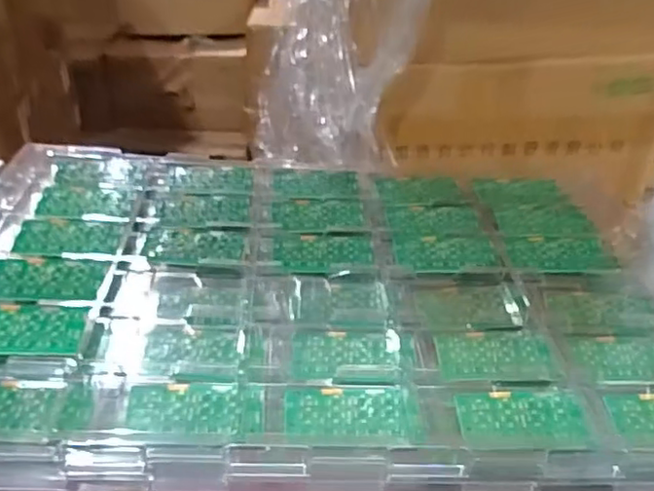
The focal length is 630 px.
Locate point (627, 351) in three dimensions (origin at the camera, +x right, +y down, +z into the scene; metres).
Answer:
(0.241, 0.088, 0.510)

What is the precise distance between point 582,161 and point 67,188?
0.77 m

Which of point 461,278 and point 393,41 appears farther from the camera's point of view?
point 393,41

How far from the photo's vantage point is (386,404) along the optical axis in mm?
435

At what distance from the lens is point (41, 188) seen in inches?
25.52

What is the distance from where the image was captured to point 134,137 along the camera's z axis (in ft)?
7.52

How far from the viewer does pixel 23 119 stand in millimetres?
1444

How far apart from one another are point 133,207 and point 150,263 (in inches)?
4.29

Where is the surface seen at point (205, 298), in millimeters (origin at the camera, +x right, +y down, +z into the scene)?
(-103, 48, 532)

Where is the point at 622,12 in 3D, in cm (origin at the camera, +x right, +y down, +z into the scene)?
(39.9, -30.3, 94.7)

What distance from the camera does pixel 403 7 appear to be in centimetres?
76.9

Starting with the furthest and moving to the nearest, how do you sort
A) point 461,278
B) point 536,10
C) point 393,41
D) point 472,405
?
point 536,10 → point 393,41 → point 461,278 → point 472,405

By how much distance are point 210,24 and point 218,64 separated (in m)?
0.21

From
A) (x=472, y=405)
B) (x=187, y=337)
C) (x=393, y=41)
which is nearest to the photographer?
(x=472, y=405)

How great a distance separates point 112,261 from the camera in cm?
54.7

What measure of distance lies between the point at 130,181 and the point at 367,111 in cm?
32.1

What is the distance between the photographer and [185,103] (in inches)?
94.42

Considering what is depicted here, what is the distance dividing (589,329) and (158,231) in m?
0.39

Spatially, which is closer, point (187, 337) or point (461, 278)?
point (187, 337)

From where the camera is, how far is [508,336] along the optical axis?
1.682ft

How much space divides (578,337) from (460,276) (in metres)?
0.12

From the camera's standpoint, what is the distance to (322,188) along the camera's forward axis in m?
0.72

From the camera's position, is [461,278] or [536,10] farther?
[536,10]
